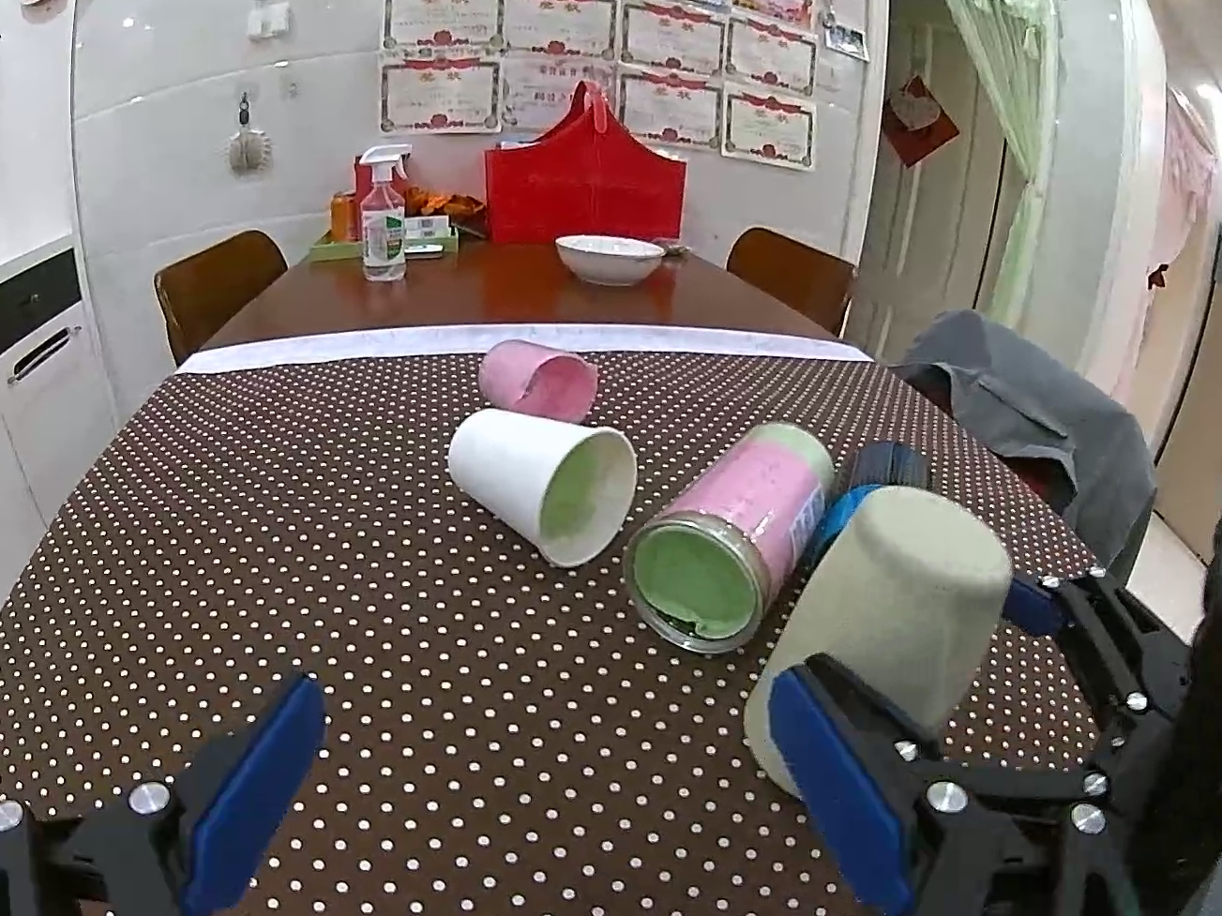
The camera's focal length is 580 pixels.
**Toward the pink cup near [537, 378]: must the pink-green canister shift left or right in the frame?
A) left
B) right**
A)

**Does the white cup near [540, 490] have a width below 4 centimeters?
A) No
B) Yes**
A)

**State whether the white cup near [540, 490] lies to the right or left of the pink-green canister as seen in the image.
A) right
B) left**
B)

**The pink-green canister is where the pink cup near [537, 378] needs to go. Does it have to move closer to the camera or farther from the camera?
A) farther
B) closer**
B)

